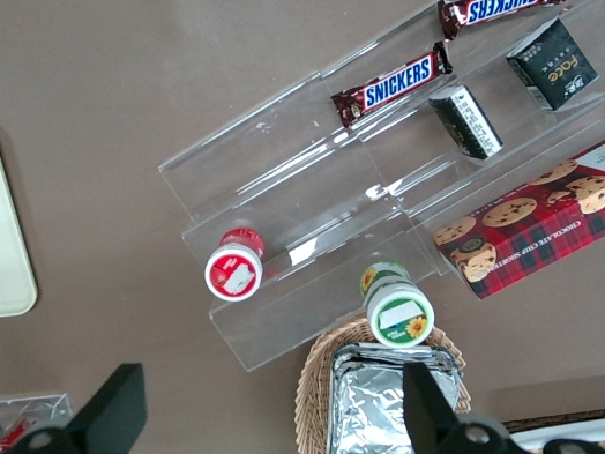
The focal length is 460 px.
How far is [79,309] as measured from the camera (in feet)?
2.01

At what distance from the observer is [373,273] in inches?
16.28

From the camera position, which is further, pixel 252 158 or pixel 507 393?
pixel 507 393

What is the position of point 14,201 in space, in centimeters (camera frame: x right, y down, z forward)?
(-35.6, -3.2, 57.3)

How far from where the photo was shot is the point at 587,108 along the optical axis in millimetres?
493

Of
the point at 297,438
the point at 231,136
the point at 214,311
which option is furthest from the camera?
the point at 297,438

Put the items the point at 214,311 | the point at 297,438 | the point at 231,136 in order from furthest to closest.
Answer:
the point at 297,438 > the point at 231,136 > the point at 214,311

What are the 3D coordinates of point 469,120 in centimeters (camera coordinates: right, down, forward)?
(15.5, -9.9, 42.3)

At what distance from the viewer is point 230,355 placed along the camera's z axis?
63.1 cm

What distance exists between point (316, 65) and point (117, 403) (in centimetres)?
47.5

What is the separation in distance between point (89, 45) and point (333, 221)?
0.35 m

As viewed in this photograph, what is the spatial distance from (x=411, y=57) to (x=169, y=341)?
0.48m

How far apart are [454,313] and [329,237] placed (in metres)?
0.20

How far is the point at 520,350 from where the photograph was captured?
0.63 m

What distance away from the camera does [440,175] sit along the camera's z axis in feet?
1.85

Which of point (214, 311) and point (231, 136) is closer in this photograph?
point (214, 311)

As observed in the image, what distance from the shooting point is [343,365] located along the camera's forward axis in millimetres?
553

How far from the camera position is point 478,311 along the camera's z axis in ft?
2.01

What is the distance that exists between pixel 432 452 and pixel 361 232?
39.8cm

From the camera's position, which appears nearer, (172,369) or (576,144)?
(576,144)

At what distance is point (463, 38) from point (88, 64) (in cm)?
43.2

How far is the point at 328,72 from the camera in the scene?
0.53 metres

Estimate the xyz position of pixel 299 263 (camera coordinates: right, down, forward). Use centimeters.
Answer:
(-0.3, 4.3, 54.5)
